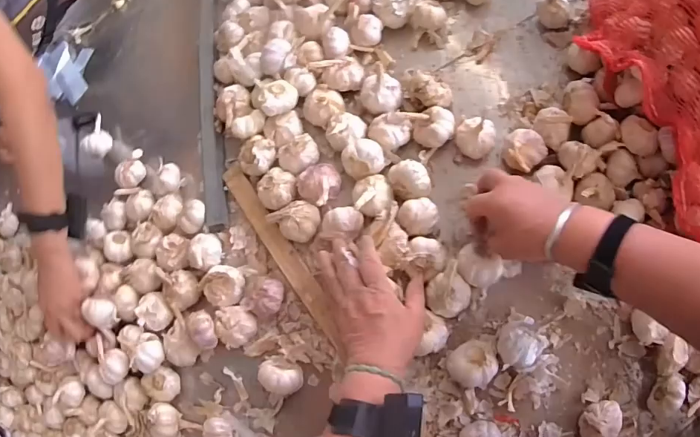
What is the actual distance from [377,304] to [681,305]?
29.1 cm

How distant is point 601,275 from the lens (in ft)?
1.152

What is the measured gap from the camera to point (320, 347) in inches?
21.10

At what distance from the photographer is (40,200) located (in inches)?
19.25

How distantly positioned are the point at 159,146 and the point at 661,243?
2.271ft

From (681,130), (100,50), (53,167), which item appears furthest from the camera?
(100,50)

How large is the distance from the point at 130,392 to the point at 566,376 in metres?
0.554

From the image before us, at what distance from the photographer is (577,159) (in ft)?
1.511

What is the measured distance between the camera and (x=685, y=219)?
393 mm

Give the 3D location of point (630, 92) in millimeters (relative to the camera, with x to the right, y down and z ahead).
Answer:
(336, -142, 452)

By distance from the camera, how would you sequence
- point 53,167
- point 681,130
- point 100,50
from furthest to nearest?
point 100,50
point 53,167
point 681,130

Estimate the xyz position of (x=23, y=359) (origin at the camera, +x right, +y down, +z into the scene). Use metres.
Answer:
(-0.514, 0.238, 0.561)

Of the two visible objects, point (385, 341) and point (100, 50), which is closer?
point (385, 341)

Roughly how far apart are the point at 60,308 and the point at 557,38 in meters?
0.786

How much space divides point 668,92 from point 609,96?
3.41 inches

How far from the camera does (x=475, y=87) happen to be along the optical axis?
57.8 cm

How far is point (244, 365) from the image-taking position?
560 mm

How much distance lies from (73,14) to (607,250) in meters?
1.052

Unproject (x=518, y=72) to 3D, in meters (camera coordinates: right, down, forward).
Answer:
(0.233, -0.197, 0.572)

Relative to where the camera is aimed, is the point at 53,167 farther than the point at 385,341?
Yes

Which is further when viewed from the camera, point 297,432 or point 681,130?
point 297,432

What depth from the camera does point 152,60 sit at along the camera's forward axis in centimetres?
78.7

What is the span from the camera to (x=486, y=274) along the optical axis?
1.595 feet
